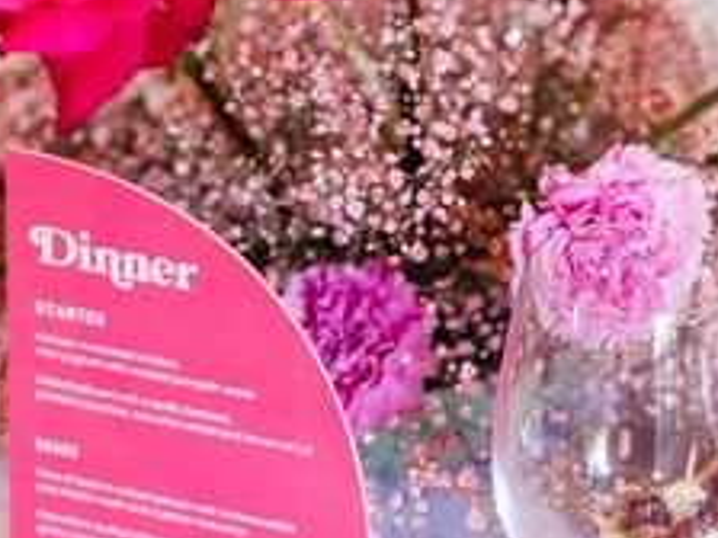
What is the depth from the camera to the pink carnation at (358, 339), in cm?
105.4
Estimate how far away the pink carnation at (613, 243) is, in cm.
91.0
